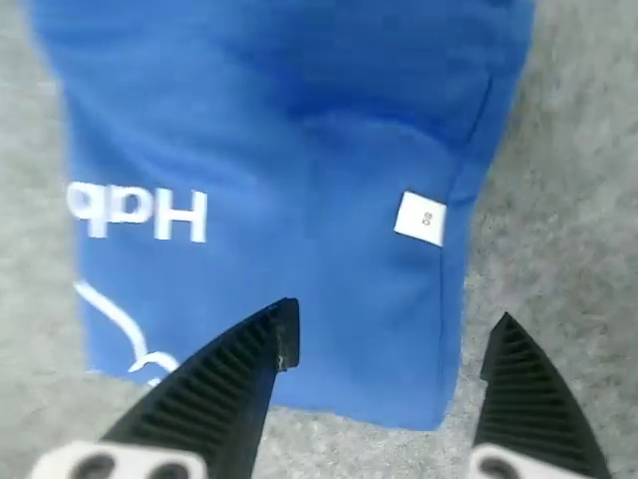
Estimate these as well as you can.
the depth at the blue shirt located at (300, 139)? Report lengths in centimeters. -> 17.2 cm.
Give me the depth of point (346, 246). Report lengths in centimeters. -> 17.8 cm.
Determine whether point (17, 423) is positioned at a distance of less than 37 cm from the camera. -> Yes.
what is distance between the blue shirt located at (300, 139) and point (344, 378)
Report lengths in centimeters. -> 10.2 cm.
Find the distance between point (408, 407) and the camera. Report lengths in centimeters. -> 19.5 cm.
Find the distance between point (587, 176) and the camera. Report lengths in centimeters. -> 15.9 cm.
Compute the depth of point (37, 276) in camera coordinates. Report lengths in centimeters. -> 20.6 cm.
